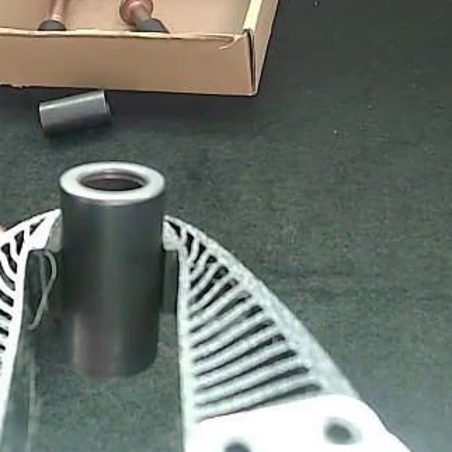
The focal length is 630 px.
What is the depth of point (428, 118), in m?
0.288
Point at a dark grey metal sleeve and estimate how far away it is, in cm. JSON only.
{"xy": [111, 275], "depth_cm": 11.5}
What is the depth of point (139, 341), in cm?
12.0
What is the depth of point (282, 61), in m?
0.339
